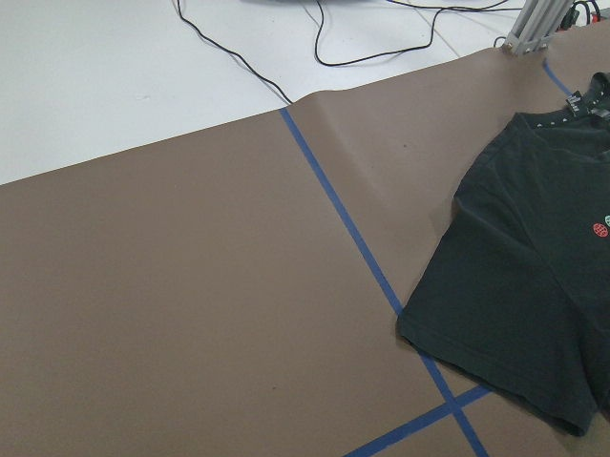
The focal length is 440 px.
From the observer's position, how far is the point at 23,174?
24.56 inches

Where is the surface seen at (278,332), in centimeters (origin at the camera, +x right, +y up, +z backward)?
(-2.6, -10.0, -42.7)

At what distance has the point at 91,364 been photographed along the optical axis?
40.0 cm

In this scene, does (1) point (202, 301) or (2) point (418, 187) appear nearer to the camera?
(1) point (202, 301)

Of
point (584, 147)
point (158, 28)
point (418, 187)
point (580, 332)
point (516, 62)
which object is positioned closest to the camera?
point (580, 332)

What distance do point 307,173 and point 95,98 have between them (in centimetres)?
40.7

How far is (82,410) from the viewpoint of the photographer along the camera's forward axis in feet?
1.246

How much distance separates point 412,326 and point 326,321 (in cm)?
8.5

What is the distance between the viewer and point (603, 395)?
0.410m

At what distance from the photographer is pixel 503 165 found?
544 millimetres

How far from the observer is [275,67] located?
78.2 cm

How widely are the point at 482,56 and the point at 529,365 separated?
0.458m

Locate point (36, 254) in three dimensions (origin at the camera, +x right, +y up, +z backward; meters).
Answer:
(-0.274, -0.026, -0.452)

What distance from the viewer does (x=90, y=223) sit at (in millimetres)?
474

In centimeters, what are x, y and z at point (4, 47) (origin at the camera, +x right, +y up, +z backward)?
(-51.2, 30.9, -75.2)

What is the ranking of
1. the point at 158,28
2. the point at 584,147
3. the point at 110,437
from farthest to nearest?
the point at 158,28 > the point at 584,147 > the point at 110,437

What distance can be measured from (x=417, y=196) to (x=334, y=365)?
0.225 m

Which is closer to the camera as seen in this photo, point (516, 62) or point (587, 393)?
point (587, 393)

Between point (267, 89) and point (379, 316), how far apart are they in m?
0.469

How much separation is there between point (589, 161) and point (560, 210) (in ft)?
0.323

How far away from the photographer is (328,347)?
423mm

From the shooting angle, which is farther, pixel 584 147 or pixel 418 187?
pixel 584 147

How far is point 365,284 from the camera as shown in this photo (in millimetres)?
459
